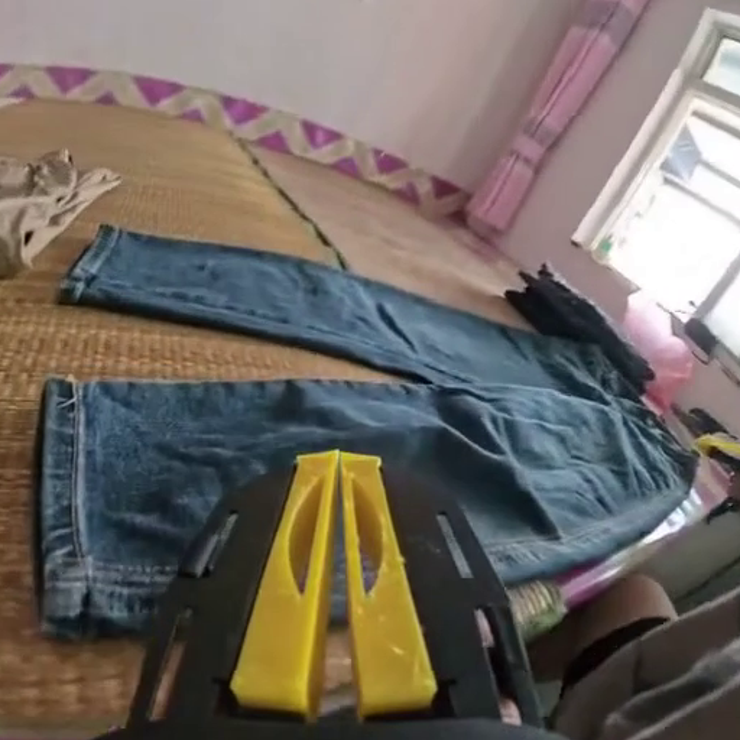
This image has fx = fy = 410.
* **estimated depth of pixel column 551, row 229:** 3.15 meters
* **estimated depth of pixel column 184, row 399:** 0.41 meters
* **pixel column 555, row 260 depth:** 3.09 meters
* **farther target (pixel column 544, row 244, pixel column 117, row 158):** Pixel column 544, row 244
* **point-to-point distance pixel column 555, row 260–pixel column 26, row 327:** 3.40 meters
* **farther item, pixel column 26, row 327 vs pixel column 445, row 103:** Pixel column 445, row 103
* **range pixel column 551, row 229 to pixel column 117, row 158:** 3.12 meters
